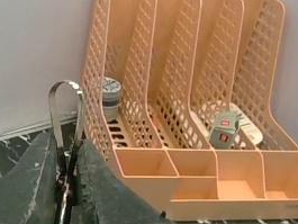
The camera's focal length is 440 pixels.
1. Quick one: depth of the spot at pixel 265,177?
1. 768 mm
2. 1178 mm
1
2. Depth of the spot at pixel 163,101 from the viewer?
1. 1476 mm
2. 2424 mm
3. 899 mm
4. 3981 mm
3
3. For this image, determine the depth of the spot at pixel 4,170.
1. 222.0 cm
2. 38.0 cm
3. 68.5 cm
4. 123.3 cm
3
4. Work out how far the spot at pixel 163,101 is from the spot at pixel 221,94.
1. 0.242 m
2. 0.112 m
2
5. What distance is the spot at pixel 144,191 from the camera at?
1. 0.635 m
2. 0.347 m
1
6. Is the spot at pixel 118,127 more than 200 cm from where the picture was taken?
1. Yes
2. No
2
